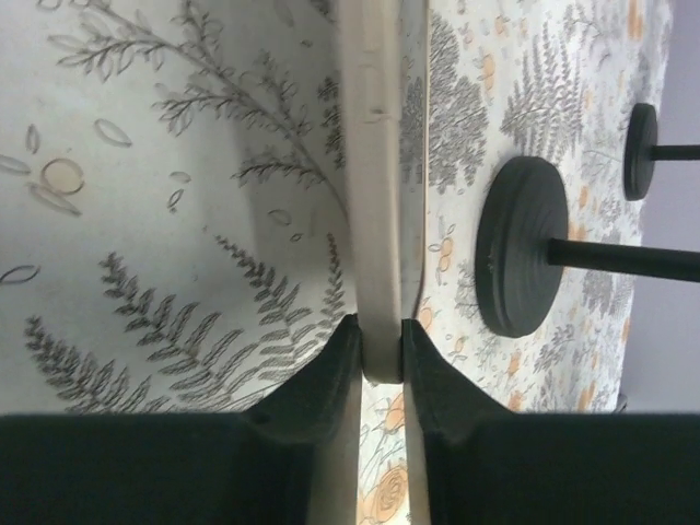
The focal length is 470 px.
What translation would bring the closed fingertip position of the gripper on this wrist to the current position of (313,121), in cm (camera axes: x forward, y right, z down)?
(0.4, -2.3, -6.5)

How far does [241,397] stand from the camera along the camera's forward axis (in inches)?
5.70

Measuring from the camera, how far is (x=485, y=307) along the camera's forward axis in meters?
0.259

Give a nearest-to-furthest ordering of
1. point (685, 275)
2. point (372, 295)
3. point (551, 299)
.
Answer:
point (372, 295) < point (685, 275) < point (551, 299)

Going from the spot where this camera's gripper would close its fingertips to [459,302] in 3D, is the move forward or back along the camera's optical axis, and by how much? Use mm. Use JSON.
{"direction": "forward", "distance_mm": 95}

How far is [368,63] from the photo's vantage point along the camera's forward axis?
9.8 cm

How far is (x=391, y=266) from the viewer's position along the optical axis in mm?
118

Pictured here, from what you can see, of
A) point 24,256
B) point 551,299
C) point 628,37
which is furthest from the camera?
point 628,37

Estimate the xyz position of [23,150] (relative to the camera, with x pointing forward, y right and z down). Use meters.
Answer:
(0.097, -0.064, -0.022)

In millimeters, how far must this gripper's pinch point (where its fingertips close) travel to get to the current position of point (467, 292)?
114

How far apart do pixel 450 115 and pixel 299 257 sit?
107 millimetres

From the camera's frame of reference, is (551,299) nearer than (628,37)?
Yes

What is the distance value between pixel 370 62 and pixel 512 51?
0.194 m

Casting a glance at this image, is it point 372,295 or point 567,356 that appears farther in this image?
point 567,356

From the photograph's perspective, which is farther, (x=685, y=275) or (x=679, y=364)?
(x=679, y=364)

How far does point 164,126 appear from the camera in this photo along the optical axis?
0.117m

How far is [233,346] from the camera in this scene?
14.0cm

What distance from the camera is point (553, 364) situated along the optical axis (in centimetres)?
39.1

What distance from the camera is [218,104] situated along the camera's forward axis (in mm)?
127

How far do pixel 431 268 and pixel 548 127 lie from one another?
0.163 m

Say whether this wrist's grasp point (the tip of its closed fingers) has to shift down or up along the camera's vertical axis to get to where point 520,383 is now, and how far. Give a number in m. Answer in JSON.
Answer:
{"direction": "down", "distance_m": 0.068}

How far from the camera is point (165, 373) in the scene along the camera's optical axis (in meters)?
0.125

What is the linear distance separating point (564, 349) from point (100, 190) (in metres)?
0.406

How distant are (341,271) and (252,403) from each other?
0.054 meters

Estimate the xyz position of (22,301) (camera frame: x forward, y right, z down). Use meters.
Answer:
(0.100, -0.066, 0.008)

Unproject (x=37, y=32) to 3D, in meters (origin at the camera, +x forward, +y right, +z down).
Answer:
(0.097, -0.060, -0.045)

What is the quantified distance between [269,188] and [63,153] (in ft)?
0.176
